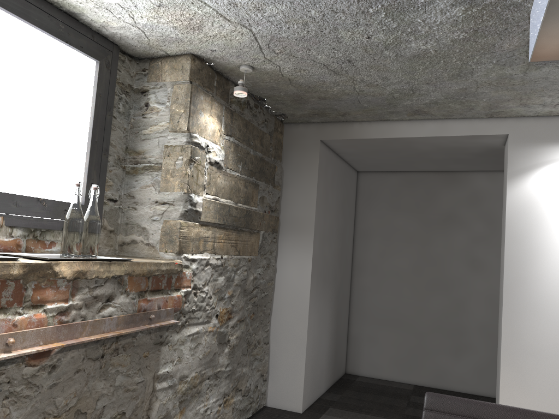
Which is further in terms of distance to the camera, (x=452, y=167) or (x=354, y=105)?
(x=452, y=167)

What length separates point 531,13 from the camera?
3.54 feet

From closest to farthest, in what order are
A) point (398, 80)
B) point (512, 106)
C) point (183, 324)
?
point (183, 324) < point (398, 80) < point (512, 106)

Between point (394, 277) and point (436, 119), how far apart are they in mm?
1840

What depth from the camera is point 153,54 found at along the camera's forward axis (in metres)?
2.58

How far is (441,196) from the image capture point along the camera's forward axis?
4.61 m

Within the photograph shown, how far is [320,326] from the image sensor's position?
386 centimetres

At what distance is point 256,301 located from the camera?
3.33m

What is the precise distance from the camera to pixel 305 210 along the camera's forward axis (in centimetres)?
365

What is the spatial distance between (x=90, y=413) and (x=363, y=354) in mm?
3302

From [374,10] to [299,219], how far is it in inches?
76.3

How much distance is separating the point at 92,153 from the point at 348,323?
10.6 ft

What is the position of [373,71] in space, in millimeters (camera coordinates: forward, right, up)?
(2591, 501, 738)

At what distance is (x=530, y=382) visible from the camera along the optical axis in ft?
9.86

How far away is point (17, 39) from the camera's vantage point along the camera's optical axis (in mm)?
1969

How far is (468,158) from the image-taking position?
4.01 metres

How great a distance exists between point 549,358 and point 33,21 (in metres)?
3.32

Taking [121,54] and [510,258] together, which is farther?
[510,258]

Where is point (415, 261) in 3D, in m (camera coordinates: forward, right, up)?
(4.64, 1.30, -0.50)

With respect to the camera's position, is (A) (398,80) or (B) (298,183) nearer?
(A) (398,80)

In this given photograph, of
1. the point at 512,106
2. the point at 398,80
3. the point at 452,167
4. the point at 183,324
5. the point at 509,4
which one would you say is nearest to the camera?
the point at 509,4

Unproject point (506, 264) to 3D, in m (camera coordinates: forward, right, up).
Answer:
(3.12, 1.47, -0.35)

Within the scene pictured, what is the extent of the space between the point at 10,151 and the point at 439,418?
183cm
